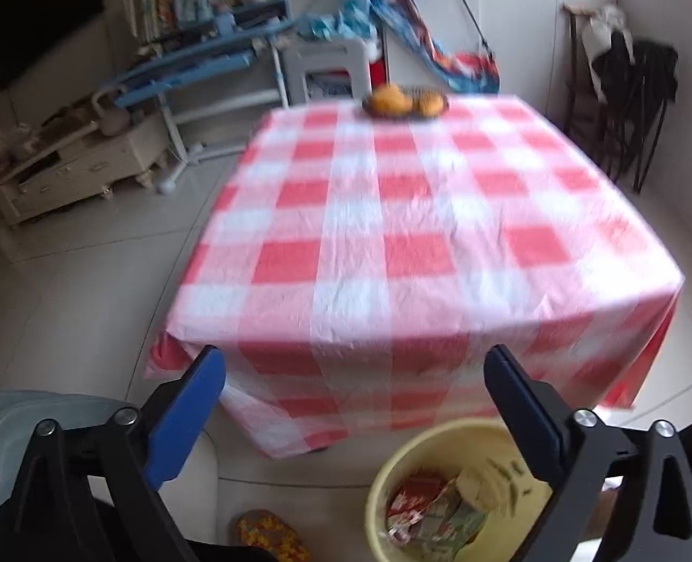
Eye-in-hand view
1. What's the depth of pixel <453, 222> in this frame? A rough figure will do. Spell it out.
thirty centimetres
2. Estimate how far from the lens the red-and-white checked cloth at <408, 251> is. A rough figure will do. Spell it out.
twenty-eight centimetres
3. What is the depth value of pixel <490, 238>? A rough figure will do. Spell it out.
twenty-eight centimetres
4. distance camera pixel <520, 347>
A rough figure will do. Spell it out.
twenty-four centimetres
